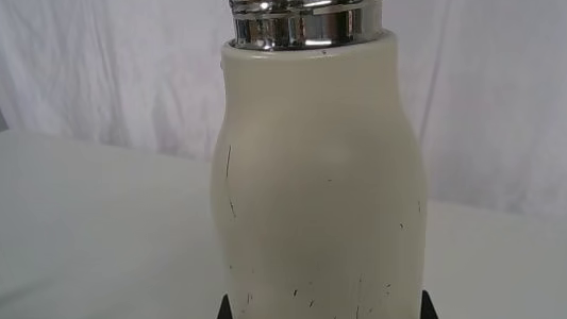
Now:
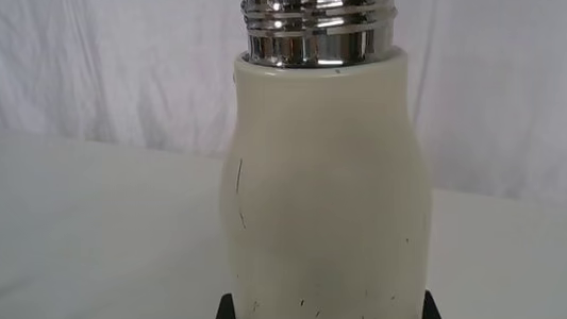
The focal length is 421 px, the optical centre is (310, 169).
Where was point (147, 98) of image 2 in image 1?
[161, 104]
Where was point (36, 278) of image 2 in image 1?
[54, 278]
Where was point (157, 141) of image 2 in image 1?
[170, 147]
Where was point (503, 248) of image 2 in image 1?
[503, 264]
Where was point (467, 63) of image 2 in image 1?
[473, 82]
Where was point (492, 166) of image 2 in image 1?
[495, 182]
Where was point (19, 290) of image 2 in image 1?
[38, 290]
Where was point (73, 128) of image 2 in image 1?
[88, 130]
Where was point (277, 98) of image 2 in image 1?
moved
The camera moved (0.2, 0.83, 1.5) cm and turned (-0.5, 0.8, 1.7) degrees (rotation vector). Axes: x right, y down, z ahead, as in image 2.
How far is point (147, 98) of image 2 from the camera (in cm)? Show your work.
Same point in image 1: (161, 104)
Lens distortion: small
Without the rotation = (161, 104) rotated by (0.5, -0.8, -1.7) degrees = (152, 104)
Disparity in y = 104 - 98 = 6 px, too small to triangulate
Depth by eye ≈ 63.8 cm
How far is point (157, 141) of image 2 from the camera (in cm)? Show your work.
Same point in image 1: (170, 147)
Lens distortion: small
Without the rotation = (170, 147) rotated by (0.5, -0.8, -1.7) degrees = (163, 147)
Disparity in x = 163 - 157 = 6 px, too small to triangulate
Depth by eye ≈ 66.6 cm
